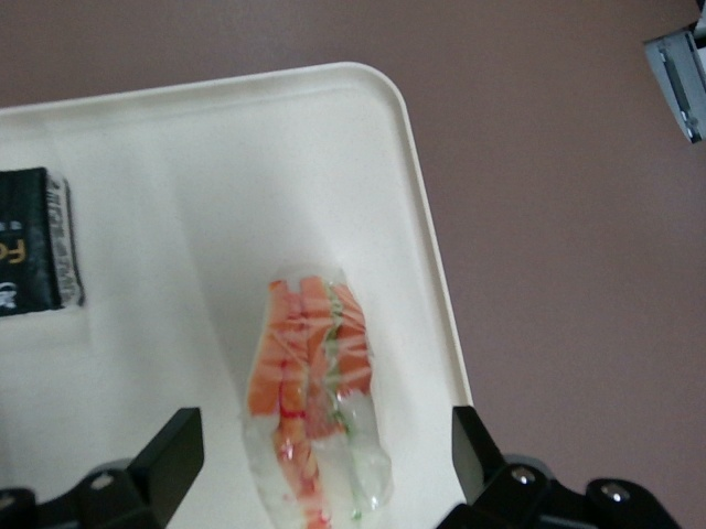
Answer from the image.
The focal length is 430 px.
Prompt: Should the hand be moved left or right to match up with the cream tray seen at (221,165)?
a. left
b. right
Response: a. left

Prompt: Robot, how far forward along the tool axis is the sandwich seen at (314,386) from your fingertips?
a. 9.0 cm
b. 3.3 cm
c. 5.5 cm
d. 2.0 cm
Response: d. 2.0 cm

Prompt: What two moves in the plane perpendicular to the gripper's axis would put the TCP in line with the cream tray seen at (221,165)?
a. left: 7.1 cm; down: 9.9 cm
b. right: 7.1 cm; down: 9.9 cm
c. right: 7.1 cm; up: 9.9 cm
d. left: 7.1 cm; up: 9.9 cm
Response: d. left: 7.1 cm; up: 9.9 cm

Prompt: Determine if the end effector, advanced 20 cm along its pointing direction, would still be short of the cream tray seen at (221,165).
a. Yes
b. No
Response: b. No

